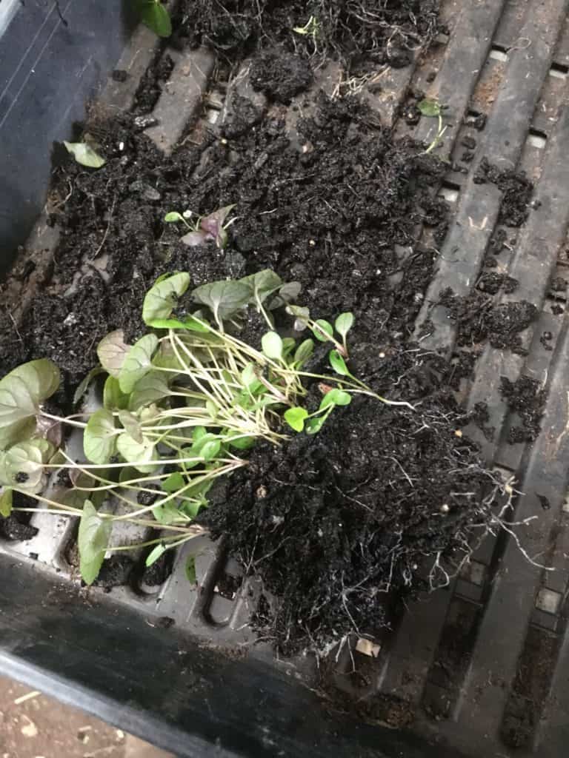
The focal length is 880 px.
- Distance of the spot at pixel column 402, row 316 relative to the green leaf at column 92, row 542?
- 15.2 centimeters
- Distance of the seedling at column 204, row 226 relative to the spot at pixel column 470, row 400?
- 12.8 centimeters
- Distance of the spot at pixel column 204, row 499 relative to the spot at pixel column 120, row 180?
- 14.3 centimeters
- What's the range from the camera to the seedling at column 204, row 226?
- 35.0 centimeters
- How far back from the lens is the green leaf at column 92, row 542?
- 30.5 centimeters
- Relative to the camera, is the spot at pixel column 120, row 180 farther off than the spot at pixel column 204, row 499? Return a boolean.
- true
